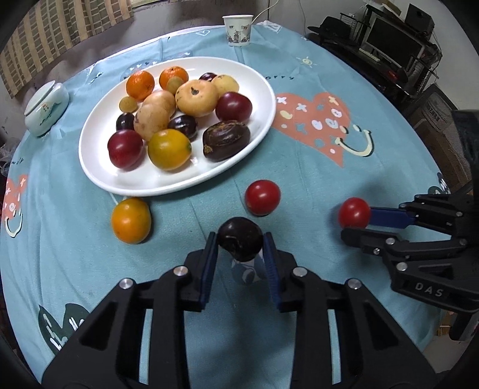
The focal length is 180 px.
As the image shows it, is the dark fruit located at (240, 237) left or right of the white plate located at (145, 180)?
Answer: Right.
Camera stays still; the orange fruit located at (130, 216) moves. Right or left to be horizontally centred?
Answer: Right.
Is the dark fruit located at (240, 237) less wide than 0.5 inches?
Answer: No.
